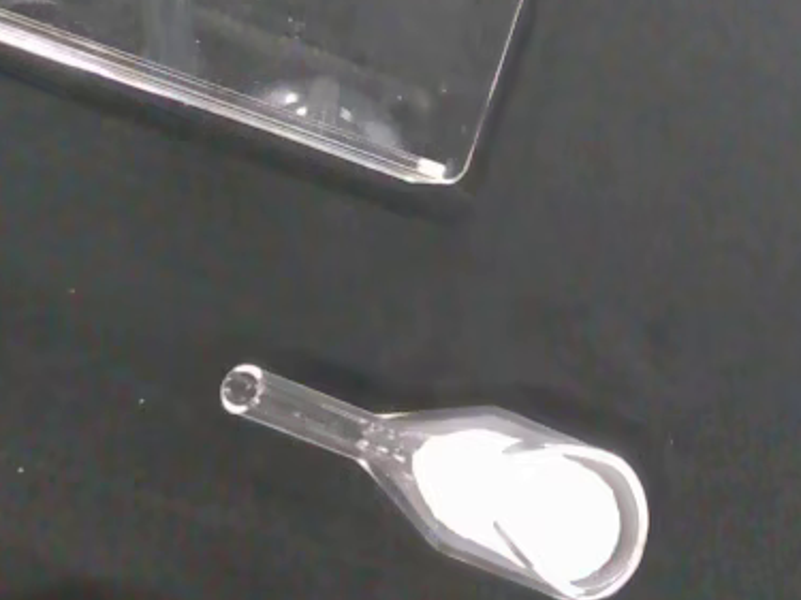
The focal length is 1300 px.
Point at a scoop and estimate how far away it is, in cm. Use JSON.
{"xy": [503, 509], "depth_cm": 31.9}
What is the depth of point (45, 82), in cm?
32.8
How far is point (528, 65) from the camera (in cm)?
36.1
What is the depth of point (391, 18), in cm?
35.4
